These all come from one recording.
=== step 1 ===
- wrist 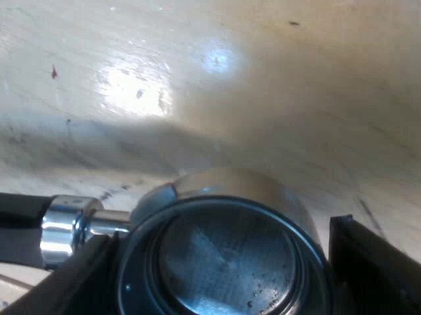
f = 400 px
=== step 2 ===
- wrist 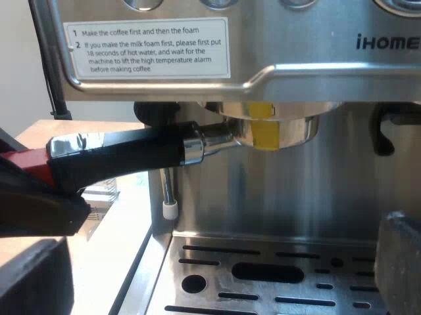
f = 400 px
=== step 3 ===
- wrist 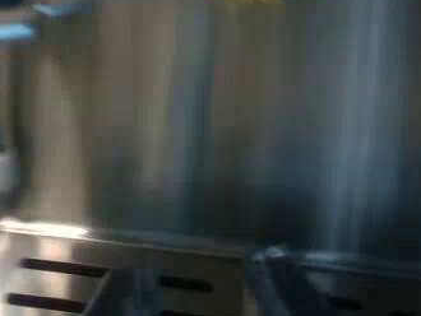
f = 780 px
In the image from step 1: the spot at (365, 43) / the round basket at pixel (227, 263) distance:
4 inches
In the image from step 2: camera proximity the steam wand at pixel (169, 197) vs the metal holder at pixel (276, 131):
the metal holder
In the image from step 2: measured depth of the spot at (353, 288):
12 inches
